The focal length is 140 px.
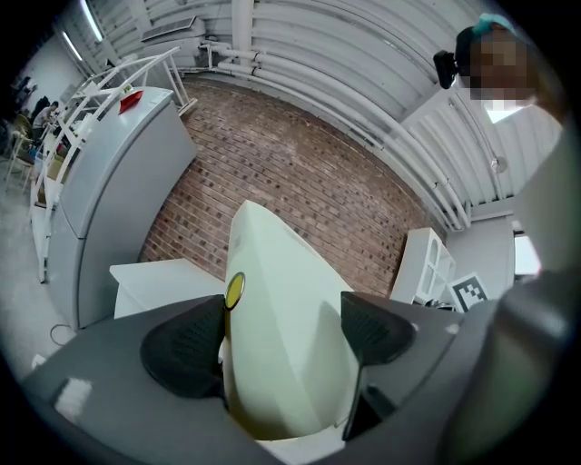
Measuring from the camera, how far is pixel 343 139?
1.241 metres

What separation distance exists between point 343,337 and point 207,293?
773mm

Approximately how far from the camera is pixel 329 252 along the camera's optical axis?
1.058 m

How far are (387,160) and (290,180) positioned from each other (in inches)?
47.10

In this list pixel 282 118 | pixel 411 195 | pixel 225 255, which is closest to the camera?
pixel 225 255

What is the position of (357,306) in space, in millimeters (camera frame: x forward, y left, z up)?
(65, -38, -42)

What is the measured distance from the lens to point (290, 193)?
1.054 meters

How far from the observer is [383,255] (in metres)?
1.160

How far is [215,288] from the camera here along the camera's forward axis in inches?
29.19

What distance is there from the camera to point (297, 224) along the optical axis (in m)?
1.036

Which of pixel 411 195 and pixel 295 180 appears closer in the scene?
pixel 295 180

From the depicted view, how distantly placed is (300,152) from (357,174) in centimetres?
59.7

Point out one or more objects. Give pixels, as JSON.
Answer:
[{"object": "board", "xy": [271, 272]}]

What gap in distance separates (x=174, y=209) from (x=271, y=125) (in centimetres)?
112.0

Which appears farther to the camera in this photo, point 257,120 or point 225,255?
point 257,120

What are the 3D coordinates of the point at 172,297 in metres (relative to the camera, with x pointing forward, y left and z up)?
(0.426, 0.474, -0.273)

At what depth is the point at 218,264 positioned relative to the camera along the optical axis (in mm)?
898

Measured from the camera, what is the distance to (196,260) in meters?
0.870
